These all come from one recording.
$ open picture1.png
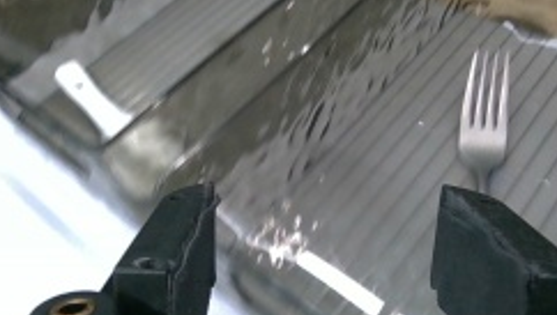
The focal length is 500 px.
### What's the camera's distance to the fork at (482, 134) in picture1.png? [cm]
25.8cm.

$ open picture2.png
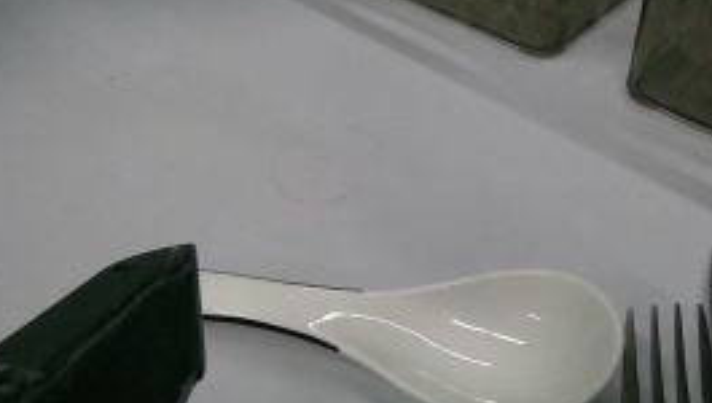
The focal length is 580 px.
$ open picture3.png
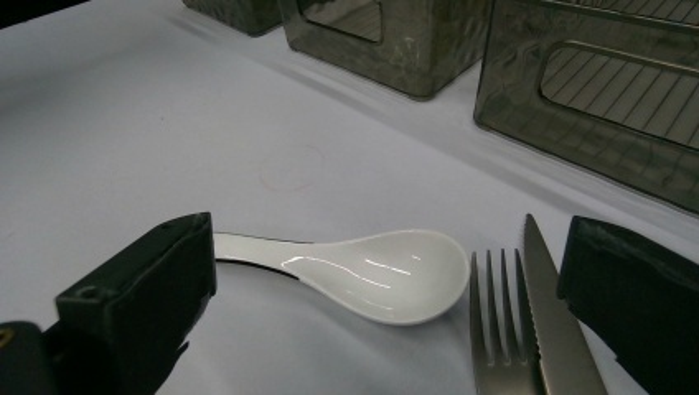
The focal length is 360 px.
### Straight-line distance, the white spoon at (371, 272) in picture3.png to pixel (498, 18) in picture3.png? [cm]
13.3cm.

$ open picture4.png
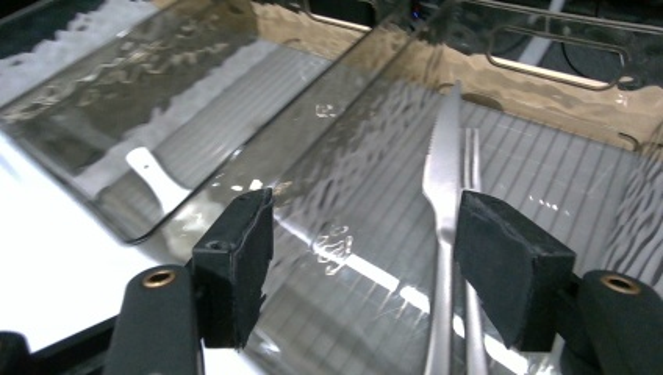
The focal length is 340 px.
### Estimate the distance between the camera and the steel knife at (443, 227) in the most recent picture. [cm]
21.3cm.

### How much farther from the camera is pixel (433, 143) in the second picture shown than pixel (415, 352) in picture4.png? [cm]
2.8cm.

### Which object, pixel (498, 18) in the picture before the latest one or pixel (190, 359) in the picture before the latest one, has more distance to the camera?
Pixel (498, 18) in the picture before the latest one.

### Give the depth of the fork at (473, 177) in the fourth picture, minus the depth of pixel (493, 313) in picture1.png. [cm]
15.7cm.

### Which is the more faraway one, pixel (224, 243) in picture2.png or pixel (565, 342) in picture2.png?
Pixel (224, 243) in picture2.png.

